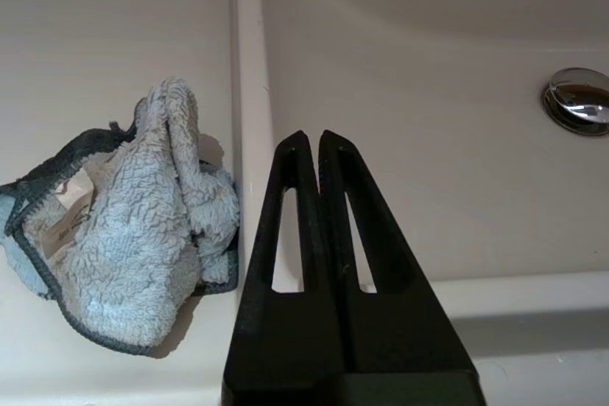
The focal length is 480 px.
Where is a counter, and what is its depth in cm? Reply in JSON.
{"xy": [43, 30], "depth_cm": 37.0}
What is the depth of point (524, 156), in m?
0.356
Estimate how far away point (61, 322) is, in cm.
23.9
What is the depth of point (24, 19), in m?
0.377
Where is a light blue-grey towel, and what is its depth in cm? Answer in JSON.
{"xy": [115, 232], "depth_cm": 19.8}
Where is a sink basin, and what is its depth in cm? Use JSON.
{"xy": [462, 140], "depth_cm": 36.5}
